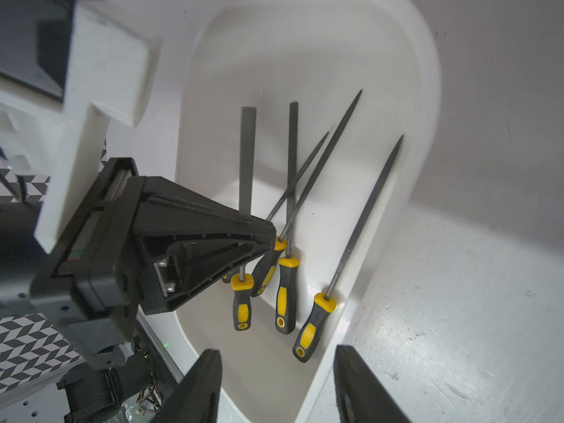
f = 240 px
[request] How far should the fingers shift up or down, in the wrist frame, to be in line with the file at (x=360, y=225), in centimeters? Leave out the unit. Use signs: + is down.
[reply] -1.0
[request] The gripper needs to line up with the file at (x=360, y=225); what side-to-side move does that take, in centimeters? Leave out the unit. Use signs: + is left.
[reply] -7.3
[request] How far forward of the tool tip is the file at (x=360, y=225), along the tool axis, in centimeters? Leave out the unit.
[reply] 8.2
